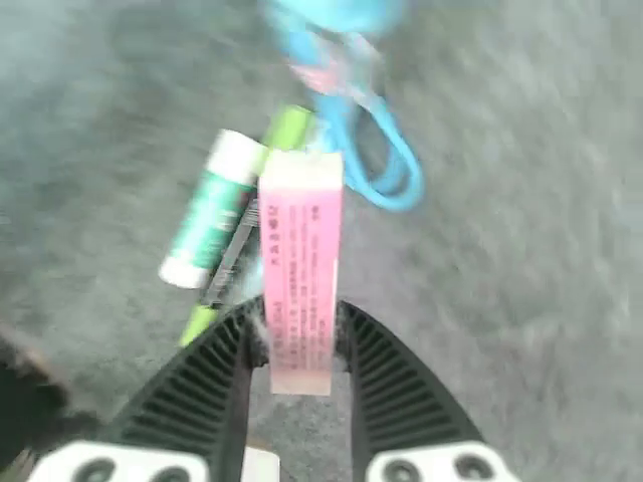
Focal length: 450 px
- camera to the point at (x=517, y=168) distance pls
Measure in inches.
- 9.9in
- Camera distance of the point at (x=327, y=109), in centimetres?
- 23.8cm
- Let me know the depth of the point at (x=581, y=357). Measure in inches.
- 10.6in
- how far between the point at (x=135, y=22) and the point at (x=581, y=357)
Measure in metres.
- 0.306m
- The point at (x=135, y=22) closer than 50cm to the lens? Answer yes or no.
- yes
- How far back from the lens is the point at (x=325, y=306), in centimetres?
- 11.4cm
